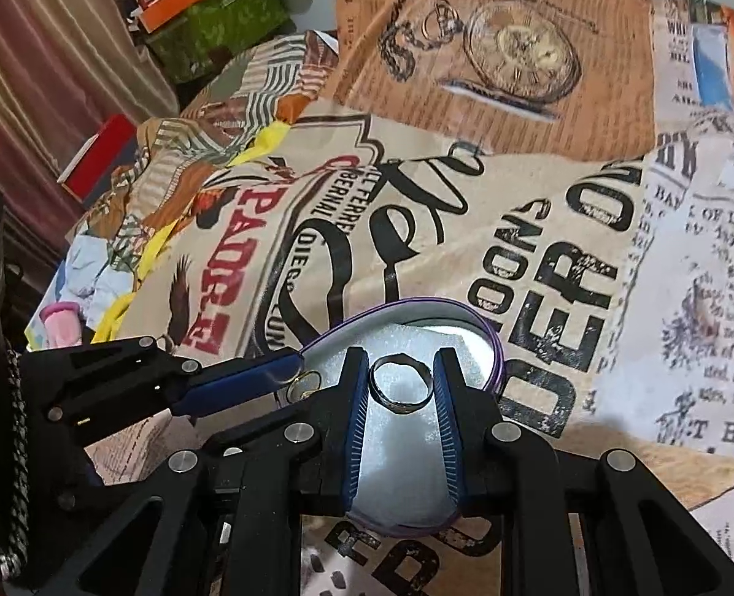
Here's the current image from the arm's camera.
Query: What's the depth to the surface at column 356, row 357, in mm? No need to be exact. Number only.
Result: 114
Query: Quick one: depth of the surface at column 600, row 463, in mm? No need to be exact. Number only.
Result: 63
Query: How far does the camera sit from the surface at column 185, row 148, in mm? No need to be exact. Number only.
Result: 704
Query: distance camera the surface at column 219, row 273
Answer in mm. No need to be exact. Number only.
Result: 231
